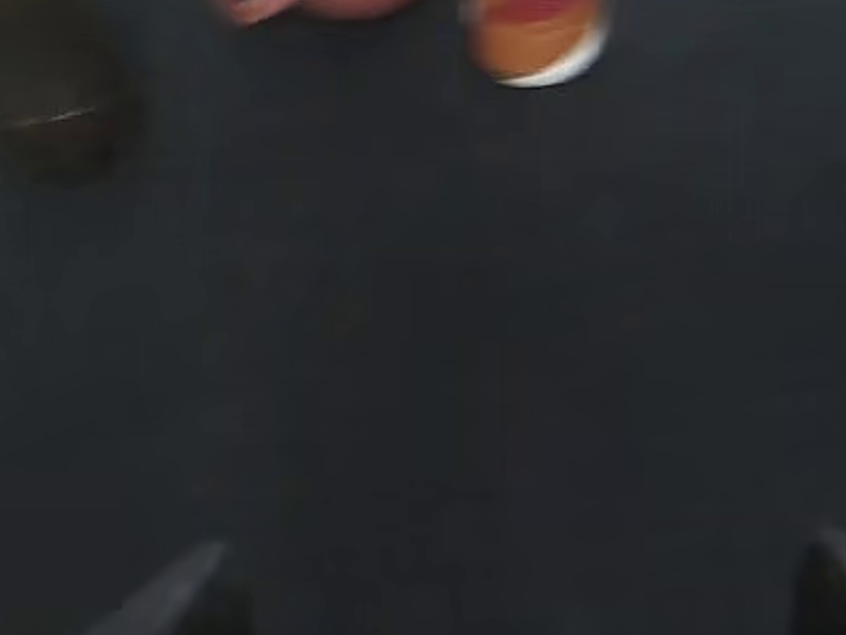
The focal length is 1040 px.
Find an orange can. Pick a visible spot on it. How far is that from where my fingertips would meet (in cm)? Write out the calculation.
Where the fingertips would meet: at (525, 619), depth ≈ 12.1 cm
Orange can: at (538, 1), depth ≈ 39.7 cm
Ahead = object depth - fingertip depth = 39.7 - 12.1 = 27.6 cm
Right of the fingertips ≈ 0.2 cm
Down from the fingertips ≈ -17.7 cm
Straight-line distance = sqrt(ahead^2 + right^2 + down^2) = sqrt(27.6^2 + 0.2^2 + (-17.7)^2) = 32.8 cm
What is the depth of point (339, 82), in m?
0.432
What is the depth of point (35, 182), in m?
0.406
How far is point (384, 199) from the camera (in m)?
0.391
